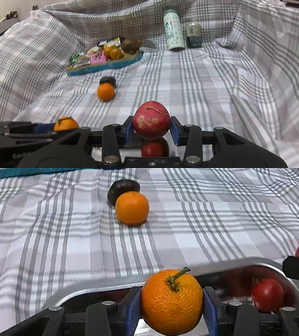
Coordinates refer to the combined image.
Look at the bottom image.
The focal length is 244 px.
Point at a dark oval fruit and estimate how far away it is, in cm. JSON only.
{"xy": [122, 188], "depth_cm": 29.1}
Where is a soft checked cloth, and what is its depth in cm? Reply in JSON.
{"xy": [237, 206], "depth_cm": 35.7}
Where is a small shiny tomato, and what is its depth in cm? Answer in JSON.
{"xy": [267, 294], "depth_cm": 22.8}
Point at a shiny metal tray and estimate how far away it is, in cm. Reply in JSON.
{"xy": [240, 266], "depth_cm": 24.3}
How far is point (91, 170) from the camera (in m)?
0.38
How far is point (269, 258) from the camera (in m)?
0.28
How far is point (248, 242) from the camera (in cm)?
29.6
